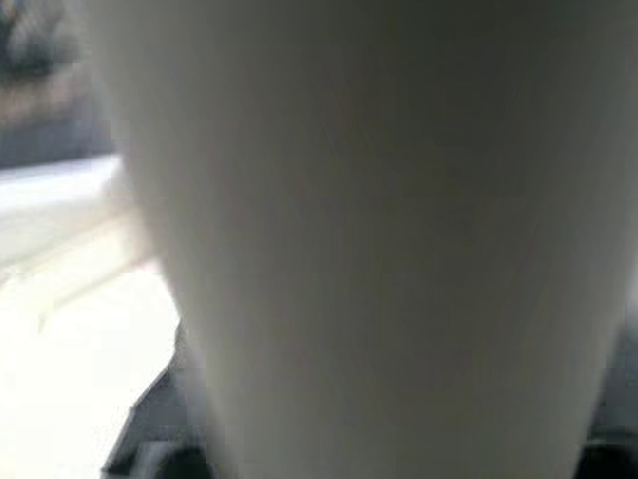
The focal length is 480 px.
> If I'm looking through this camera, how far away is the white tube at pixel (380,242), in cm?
approximately 4.1 centimeters
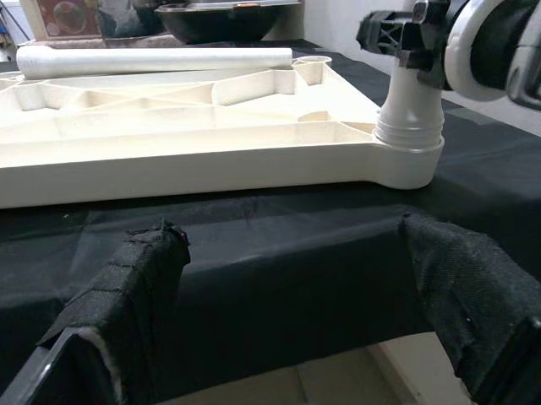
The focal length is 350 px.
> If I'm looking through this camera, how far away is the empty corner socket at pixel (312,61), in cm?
approximately 48.6 centimeters
